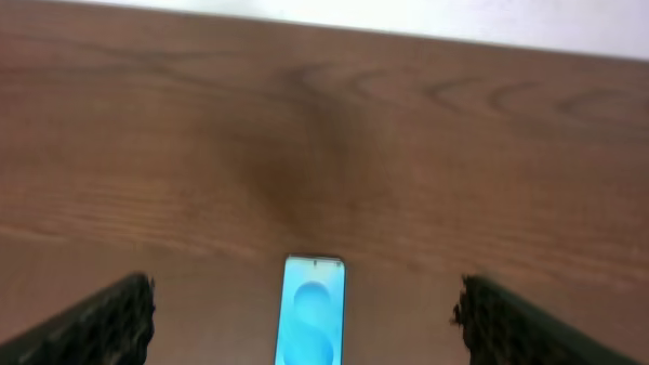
Aligning the claw with the phone in the tool frame takes 0.2 in to the right and 9.0 in down.
